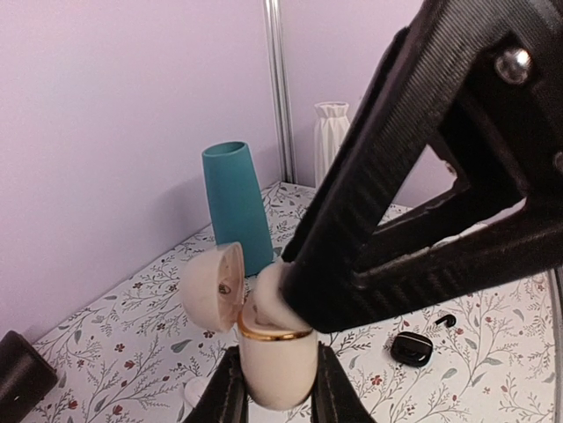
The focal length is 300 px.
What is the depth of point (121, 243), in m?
0.504
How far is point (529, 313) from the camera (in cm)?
32.9
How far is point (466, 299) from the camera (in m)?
0.388
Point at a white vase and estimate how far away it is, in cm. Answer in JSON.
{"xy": [332, 123], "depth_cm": 56.4}
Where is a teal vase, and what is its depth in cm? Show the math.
Pixel: (237, 211)
Edges: (222, 144), (251, 274)
Apparent size = sqrt((251 - 222)^2 + (274 - 144)^2) = 133 px
Physical size: about 21.8 cm
Distance from the camera = focal length * physical size / apparent size = 300 * 21.8 / 133 = 49.2 cm
